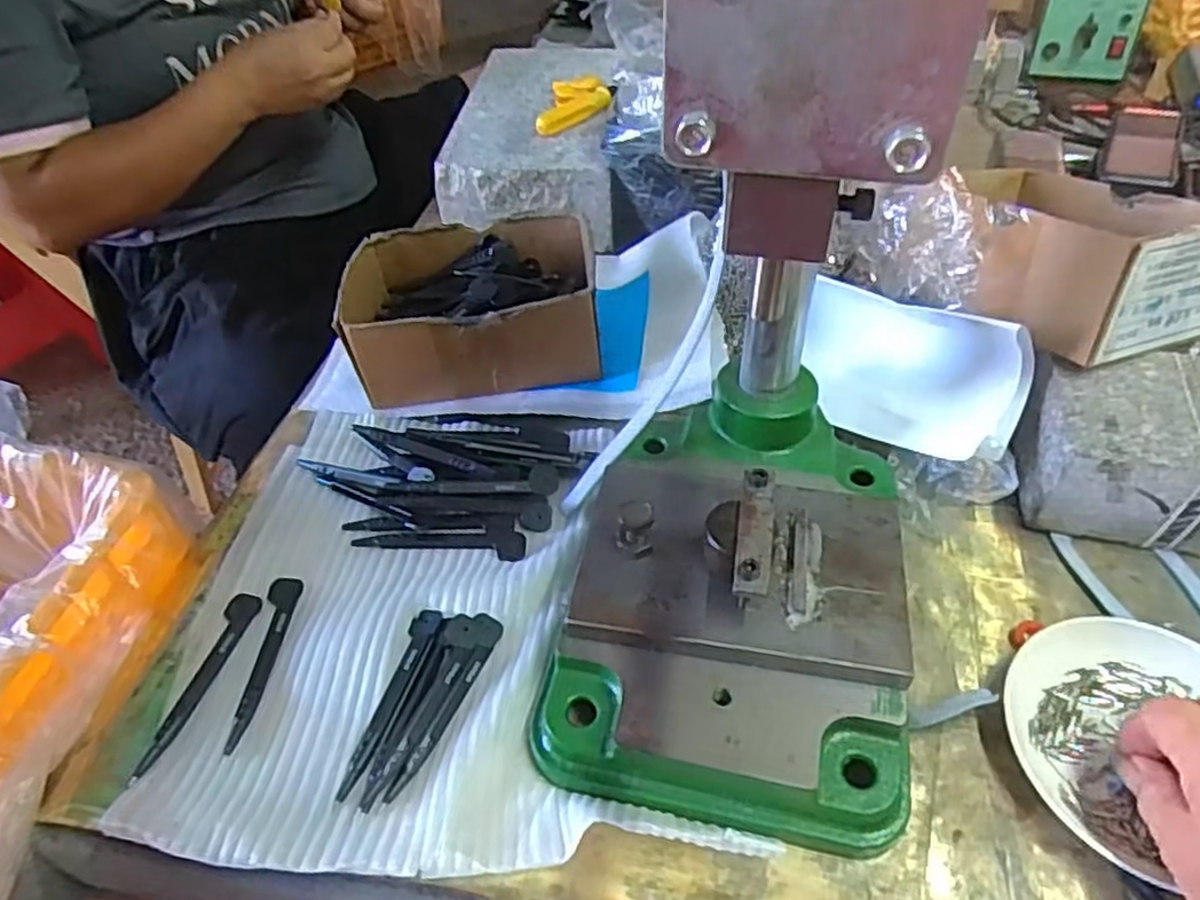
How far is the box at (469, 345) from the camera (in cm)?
53.6
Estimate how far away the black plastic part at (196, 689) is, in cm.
38.0
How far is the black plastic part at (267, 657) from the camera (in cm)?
39.1
